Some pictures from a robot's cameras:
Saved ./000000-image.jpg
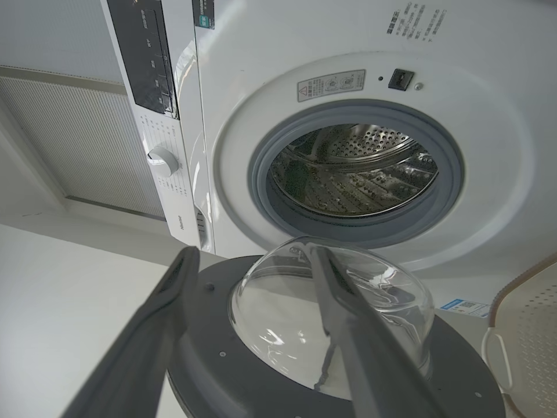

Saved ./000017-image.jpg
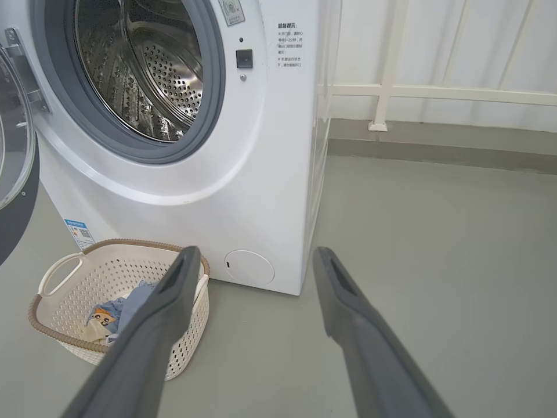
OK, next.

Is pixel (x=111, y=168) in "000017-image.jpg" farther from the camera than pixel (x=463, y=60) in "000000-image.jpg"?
yes
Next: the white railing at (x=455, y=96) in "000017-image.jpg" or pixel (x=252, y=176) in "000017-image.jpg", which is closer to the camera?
pixel (x=252, y=176) in "000017-image.jpg"
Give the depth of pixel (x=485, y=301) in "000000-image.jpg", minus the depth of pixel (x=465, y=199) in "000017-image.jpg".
-26.7 centimeters
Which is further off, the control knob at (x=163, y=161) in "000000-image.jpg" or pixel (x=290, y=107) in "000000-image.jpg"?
the control knob at (x=163, y=161) in "000000-image.jpg"
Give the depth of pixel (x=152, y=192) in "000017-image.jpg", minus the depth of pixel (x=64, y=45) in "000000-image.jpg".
-60.3 centimeters
